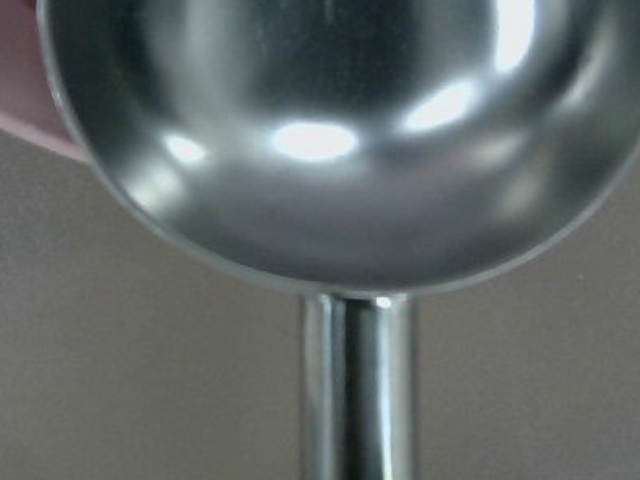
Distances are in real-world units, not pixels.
[request] If I drew a straight line from the spot at column 440, row 202 to the spot at column 89, row 173, how long would it be?
[reply] 16.1 cm.
[request] Distance of the spot at column 96, row 288 from the lens?
[reply] 26.3 cm.
[request] Which of the spot at column 89, row 173 or the spot at column 107, row 28 is the shorter distance from the camera?
[reply] The spot at column 107, row 28.
